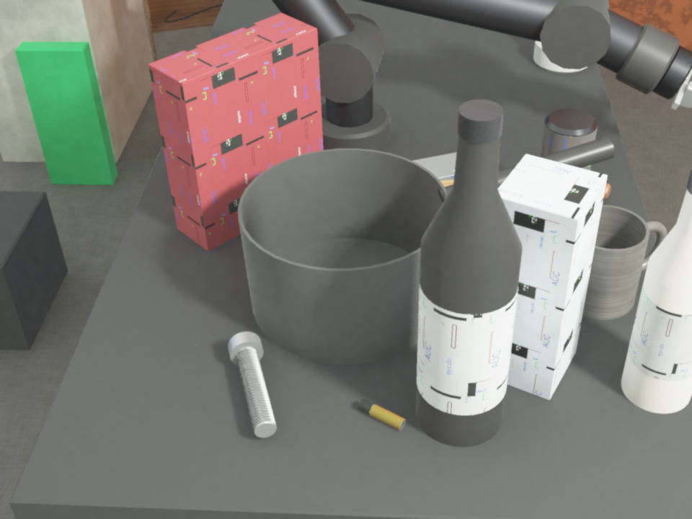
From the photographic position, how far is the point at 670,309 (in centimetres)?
72.5

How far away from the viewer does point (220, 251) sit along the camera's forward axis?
99.3 centimetres

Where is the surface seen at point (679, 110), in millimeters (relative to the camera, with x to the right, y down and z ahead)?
(1003, -448, 2736)

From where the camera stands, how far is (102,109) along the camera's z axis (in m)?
2.400

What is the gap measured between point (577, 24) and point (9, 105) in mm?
1899

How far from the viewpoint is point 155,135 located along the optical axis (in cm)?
270.6

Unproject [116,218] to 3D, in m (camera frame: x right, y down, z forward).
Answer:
(-0.600, -0.106, 2.376)

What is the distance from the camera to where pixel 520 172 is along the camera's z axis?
737 mm

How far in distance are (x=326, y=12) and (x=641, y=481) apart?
61.8 centimetres

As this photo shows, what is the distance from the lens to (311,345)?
2.767 feet

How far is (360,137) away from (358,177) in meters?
0.174

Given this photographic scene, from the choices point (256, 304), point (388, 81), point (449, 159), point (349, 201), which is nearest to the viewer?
point (256, 304)

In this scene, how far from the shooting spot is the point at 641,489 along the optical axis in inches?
28.75

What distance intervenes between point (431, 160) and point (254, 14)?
0.578m

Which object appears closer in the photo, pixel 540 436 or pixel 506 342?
pixel 506 342

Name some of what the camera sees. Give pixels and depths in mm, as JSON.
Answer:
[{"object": "pot", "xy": [347, 232], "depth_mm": 993}, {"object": "battery", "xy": [381, 414], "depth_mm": 789}]

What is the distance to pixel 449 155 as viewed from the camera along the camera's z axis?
1.060 m

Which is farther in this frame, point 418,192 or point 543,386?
point 418,192
